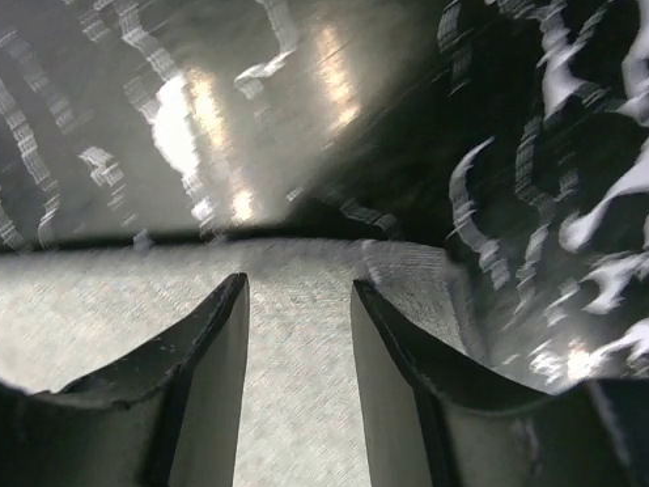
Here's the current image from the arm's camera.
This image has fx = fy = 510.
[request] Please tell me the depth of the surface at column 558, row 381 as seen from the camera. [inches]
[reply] About 5.8 in.
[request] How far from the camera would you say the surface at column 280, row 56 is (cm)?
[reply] About 12.2 cm.
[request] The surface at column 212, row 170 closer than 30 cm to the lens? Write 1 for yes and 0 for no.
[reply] 1
